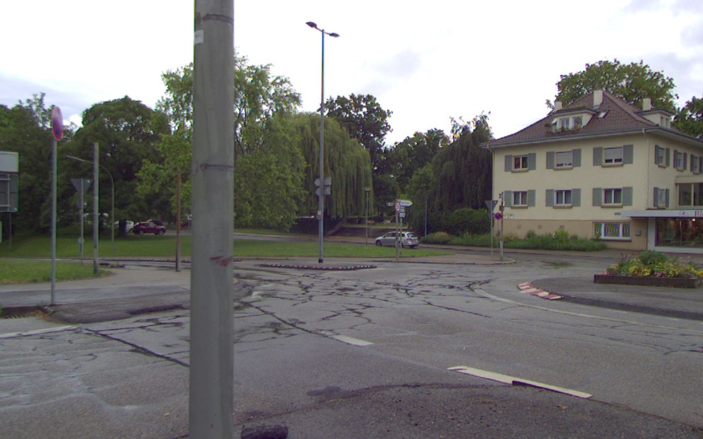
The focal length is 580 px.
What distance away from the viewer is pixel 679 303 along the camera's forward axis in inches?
453

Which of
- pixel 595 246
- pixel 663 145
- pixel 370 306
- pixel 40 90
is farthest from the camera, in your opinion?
pixel 40 90

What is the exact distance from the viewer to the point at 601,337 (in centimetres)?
825

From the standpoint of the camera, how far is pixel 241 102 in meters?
50.3

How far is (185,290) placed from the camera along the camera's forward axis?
483 inches

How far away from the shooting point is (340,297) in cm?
1237

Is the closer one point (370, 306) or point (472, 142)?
point (370, 306)

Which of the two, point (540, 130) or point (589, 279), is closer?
point (589, 279)

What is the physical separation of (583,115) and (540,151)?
4.47m

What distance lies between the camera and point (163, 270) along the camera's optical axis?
16679mm

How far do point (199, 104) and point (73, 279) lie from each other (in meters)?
12.4

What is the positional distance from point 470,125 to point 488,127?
301 centimetres

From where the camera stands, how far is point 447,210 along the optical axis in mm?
57751

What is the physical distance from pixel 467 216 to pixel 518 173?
20.1 ft

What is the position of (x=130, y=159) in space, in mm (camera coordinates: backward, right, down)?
(-63400, -24864, -6398)

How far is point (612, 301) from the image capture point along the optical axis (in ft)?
41.1

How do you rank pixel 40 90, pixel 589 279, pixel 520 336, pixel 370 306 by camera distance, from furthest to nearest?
pixel 40 90 → pixel 589 279 → pixel 370 306 → pixel 520 336

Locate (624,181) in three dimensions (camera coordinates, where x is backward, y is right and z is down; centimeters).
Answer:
(-4671, 2134, -284)

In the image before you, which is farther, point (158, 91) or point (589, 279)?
point (158, 91)

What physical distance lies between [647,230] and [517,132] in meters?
13.9

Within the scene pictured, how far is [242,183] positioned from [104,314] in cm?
3618

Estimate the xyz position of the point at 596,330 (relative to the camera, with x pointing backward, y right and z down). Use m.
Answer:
(-8.98, 3.70, 1.61)

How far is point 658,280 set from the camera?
648 inches
